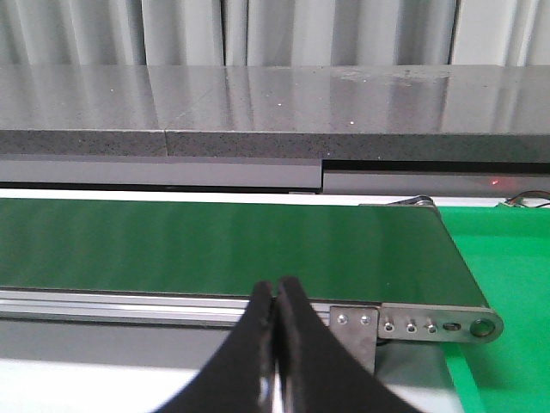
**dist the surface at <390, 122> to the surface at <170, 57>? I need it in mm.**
I'd say 813mm.

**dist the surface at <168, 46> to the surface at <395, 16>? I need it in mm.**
I'd say 618mm.

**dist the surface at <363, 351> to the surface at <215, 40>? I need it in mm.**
I'd say 1022mm.

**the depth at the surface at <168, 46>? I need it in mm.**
Depth: 1201mm.

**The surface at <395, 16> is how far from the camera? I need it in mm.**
The camera is 1085mm from the surface at <395, 16>.

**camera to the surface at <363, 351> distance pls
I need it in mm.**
Roughly 307mm from the viewpoint.

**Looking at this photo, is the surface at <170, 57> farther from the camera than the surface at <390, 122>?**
yes

